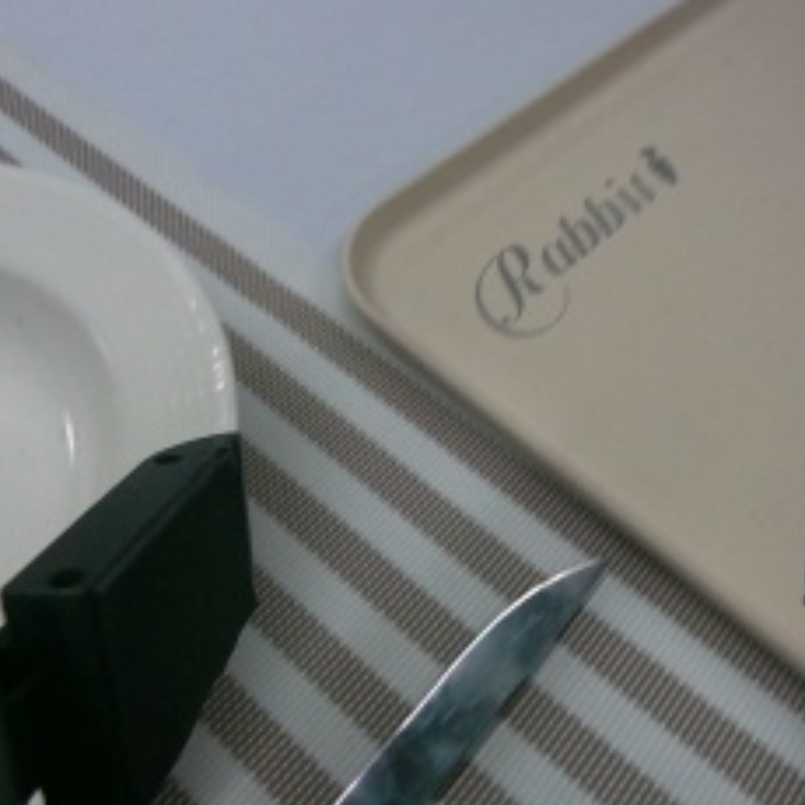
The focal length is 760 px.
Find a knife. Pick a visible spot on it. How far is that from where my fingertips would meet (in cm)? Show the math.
Where the fingertips would meet: pixel (537, 470), depth ≈ 11.4 cm
Knife: pixel (386, 799), depth ≈ 16.2 cm
Forward = object depth − fingertip depth = 16.2 − 11.4 = 4.8 cm
Right of the fingertips ≈ -2.8 cm
Down from the fingertips ≈ 7.4 cm
Straight-line distance = √(forward² + right² + down²) = √(4.8² + (-2.8)² + 7.4²) = 9.3 cm
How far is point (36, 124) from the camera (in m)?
0.29
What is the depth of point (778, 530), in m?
0.20
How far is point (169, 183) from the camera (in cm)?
26.9
